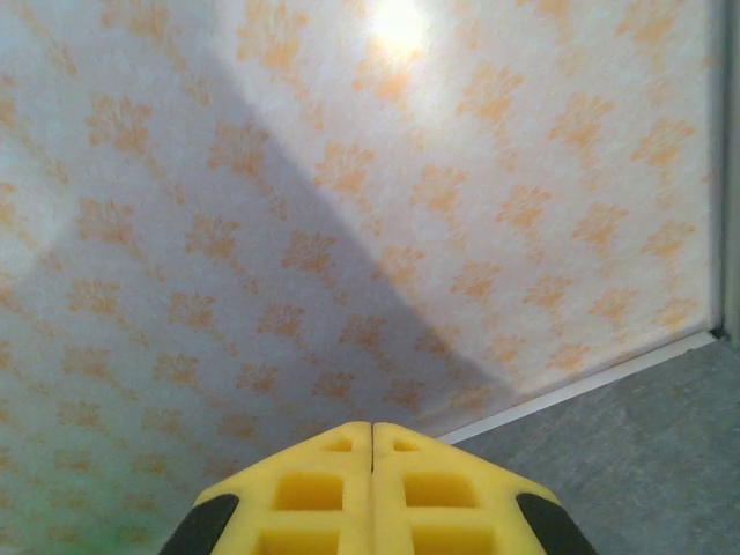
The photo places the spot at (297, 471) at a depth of 0.072 m.
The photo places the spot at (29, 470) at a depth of 0.586 m.
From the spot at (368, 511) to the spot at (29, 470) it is 0.728 m.
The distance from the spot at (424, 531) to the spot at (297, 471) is 0.023 m.
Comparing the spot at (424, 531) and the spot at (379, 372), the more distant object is the spot at (379, 372).
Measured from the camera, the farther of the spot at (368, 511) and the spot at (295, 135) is the spot at (295, 135).
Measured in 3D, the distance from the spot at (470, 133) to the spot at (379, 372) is 0.308 m.
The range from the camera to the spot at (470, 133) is 0.406 m.
